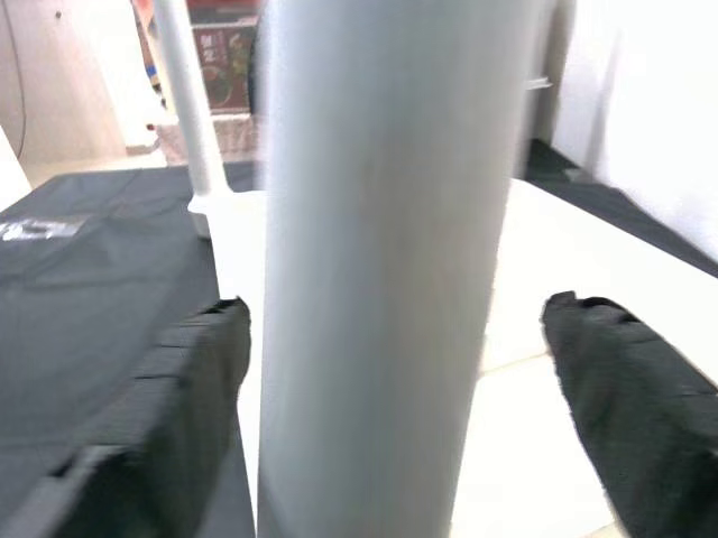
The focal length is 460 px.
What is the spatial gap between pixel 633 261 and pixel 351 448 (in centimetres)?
35.1

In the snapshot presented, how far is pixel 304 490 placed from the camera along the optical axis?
8.7cm

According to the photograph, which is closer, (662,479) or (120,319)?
(662,479)

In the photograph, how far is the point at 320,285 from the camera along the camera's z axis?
0.255 ft

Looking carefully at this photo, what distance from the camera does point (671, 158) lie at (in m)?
0.47

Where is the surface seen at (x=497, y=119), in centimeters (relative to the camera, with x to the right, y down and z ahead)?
(2.3, -2.4, 7.5)

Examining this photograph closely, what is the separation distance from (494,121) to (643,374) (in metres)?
0.05

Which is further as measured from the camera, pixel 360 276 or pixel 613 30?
pixel 613 30

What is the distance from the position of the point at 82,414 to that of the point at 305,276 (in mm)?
293

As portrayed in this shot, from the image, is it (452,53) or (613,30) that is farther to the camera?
(613,30)

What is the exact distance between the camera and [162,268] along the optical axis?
0.46m

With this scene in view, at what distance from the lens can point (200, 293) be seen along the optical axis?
0.42 meters

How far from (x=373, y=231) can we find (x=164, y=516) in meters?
0.05

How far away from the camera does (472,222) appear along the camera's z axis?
0.08 m

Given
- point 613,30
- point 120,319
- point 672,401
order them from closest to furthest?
point 672,401 → point 120,319 → point 613,30

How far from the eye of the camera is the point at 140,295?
0.42 m

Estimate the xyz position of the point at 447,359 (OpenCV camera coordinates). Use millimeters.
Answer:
(16, 17, 82)

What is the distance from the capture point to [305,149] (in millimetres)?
76

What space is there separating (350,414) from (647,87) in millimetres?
570

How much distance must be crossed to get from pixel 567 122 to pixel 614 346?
2.213 ft

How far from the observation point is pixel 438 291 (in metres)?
0.08

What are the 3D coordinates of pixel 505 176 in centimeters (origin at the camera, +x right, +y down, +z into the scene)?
(2.6, -1.6, 8.0)

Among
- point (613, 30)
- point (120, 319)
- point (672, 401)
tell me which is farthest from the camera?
point (613, 30)
